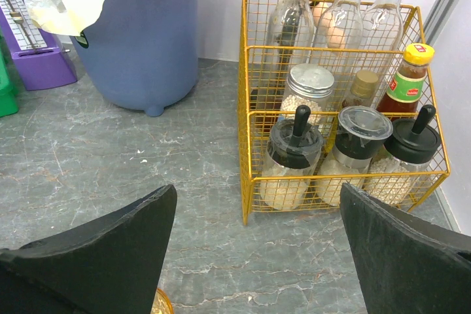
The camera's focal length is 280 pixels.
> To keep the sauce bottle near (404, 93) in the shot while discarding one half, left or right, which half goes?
left
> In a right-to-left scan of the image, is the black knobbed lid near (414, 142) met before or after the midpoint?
before
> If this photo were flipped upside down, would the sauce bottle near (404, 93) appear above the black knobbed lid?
no
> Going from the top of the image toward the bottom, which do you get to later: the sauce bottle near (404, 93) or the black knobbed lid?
the black knobbed lid
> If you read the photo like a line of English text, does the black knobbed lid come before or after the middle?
after
